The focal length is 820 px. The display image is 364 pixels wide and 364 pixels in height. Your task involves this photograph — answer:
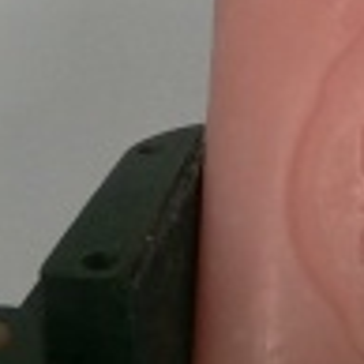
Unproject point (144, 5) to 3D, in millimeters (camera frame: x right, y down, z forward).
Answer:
(-7, -37, 174)

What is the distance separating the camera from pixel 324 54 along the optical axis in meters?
0.083

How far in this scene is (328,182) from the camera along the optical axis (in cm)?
8.1

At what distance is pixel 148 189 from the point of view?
3.35 inches

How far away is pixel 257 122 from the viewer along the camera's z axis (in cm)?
8.4

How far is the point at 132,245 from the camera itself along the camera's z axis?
0.075 metres

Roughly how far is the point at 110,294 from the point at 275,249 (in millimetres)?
19

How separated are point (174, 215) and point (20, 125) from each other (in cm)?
9.5

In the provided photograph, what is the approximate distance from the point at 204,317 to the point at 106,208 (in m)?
0.015

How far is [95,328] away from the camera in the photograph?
0.072 meters

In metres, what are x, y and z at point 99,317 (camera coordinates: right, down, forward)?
(-0.006, 0.011, 0.071)

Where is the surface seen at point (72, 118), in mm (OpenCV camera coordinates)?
(-21, -13, 169)

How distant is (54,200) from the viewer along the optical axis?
0.165 meters

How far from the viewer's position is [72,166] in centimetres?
16.6

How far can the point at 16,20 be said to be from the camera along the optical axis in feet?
0.578

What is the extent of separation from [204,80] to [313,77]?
86mm

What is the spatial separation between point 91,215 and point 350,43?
3.1cm
